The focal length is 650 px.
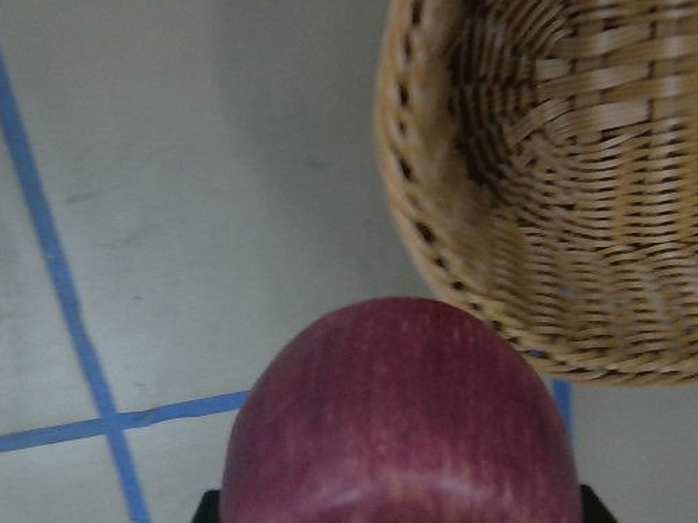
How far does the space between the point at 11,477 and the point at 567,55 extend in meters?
0.348

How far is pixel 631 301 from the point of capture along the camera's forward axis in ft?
0.960

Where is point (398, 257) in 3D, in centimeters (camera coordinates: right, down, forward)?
(2.4, -0.2, 31.4)

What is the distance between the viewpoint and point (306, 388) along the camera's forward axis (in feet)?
0.389

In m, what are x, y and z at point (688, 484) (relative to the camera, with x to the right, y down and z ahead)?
(0.193, 0.127, 0.366)

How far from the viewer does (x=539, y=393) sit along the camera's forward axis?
127 millimetres

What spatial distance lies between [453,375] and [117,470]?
284 mm

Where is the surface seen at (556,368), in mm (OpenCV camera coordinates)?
(83, 43, 260)

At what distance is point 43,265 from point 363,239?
0.152 meters

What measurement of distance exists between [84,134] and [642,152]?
25.3 cm

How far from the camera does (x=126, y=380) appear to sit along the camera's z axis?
12.91 inches

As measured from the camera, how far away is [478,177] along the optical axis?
0.303 m

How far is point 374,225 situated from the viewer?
308mm

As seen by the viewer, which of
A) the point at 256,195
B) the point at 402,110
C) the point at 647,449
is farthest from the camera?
the point at 647,449

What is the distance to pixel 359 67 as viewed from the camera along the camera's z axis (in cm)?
28.7

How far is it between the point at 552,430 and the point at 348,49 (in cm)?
20.8

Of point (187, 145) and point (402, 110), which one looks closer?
point (402, 110)

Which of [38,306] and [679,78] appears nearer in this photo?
[679,78]

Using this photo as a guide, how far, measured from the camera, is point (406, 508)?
100 millimetres

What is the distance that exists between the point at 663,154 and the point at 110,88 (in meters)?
0.250

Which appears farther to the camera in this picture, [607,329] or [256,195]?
[256,195]

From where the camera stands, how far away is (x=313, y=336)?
0.136m

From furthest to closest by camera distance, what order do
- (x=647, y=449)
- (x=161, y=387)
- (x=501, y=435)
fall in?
1. (x=647, y=449)
2. (x=161, y=387)
3. (x=501, y=435)
